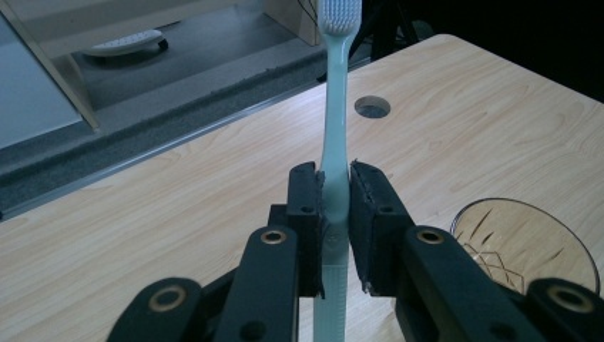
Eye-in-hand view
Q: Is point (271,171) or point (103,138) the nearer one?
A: point (271,171)
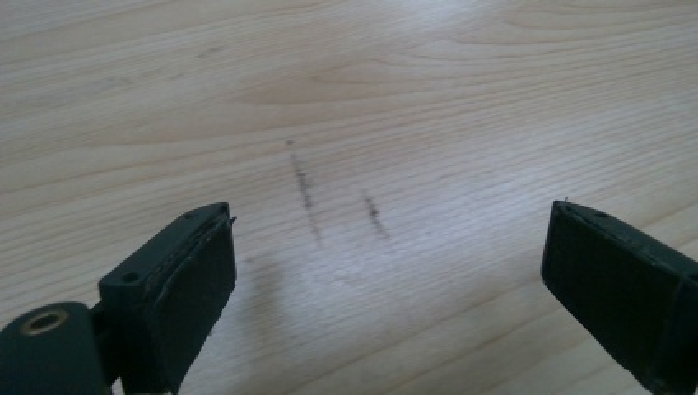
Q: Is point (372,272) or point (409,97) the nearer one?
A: point (372,272)
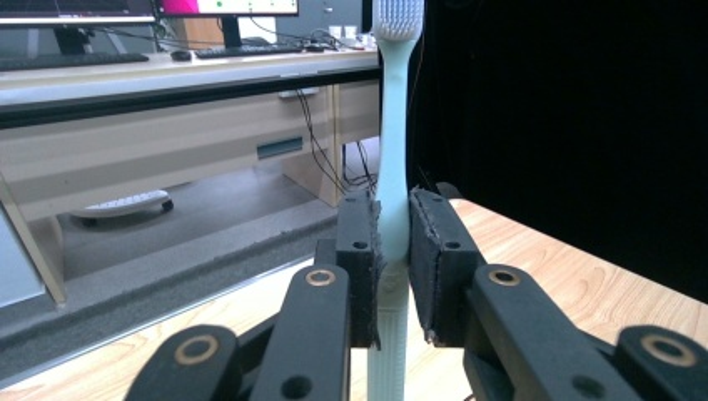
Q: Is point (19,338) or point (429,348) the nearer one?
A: point (429,348)
